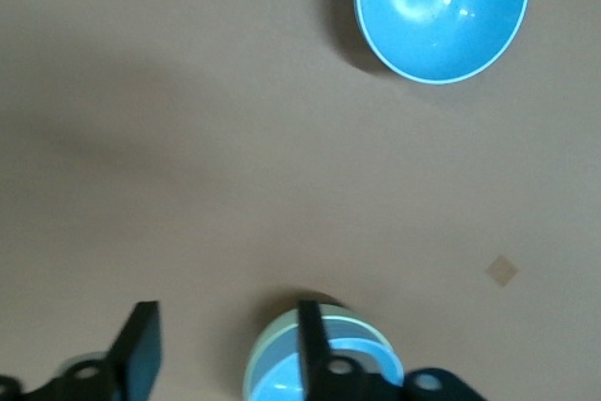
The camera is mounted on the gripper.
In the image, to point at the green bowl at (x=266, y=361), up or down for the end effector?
That's a move down.
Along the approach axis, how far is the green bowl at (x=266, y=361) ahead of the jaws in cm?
Roughly 23 centimetres ahead of the tips.
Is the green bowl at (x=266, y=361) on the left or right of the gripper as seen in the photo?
right
